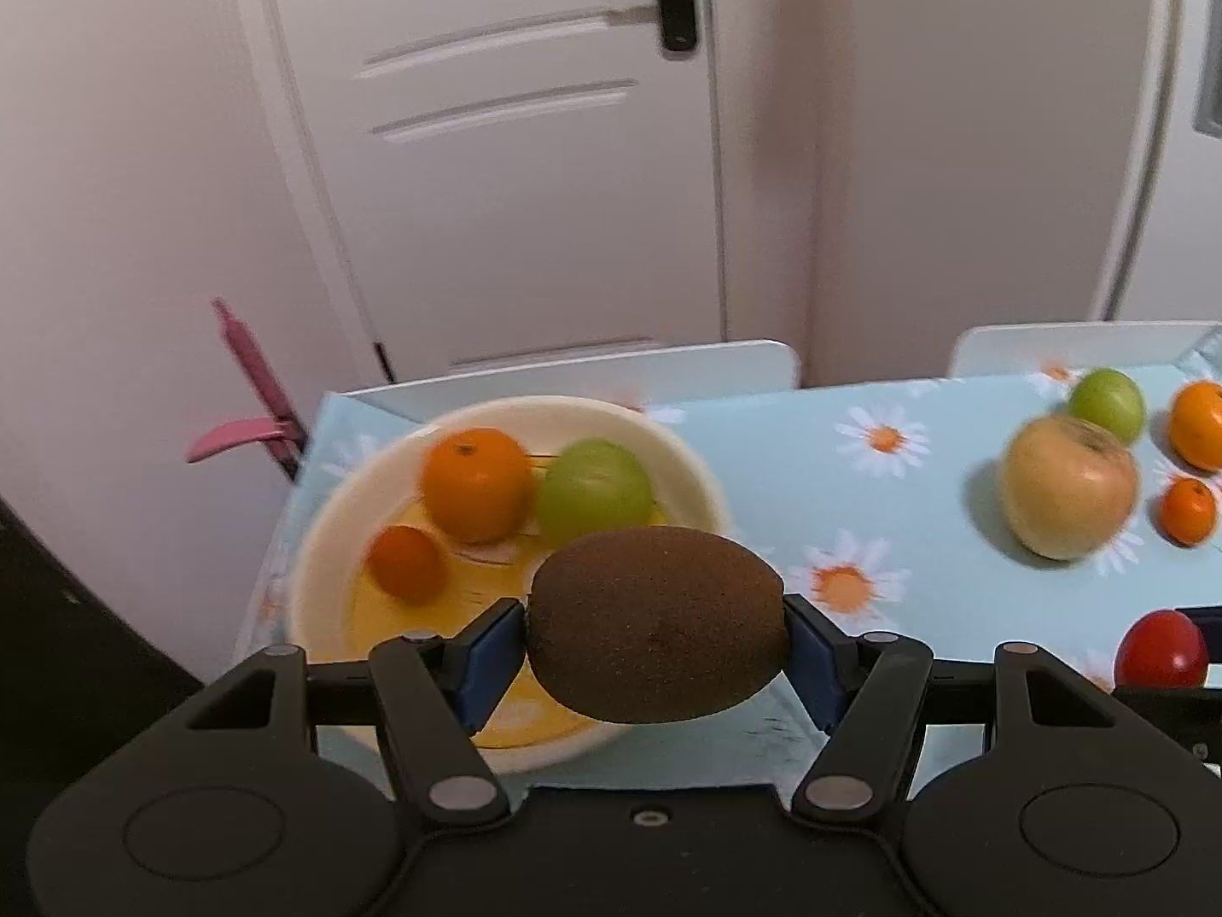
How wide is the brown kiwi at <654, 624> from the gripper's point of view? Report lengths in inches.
2.2in
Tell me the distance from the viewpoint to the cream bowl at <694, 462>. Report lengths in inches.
11.3in
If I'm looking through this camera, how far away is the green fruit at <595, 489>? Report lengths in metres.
0.256m
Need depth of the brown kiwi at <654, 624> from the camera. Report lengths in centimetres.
12.5cm
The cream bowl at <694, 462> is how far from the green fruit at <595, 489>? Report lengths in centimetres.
5.4cm
